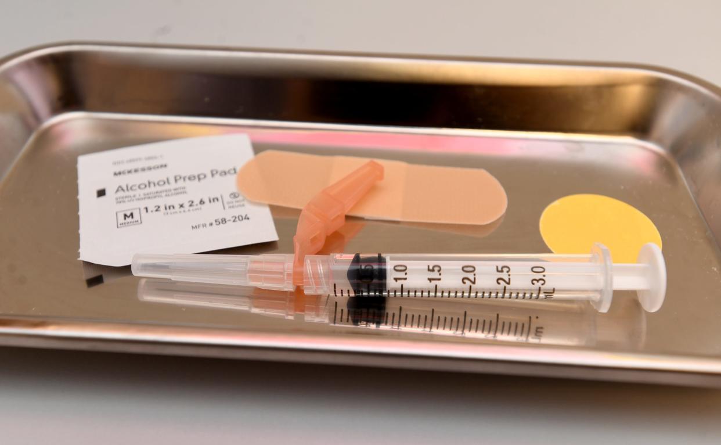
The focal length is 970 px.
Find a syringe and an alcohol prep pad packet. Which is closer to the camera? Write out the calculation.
Syringe: pixel (431, 276), depth ~ 23.7 cm
Alcohol prep pad packet: pixel (167, 200), depth ~ 26.9 cm
Comparison: 23.7 < 26.9
Closer: syringe
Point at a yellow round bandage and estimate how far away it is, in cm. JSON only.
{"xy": [596, 226], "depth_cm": 26.2}
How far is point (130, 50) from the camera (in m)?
0.29
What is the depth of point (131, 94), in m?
0.30
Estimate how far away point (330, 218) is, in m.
0.25
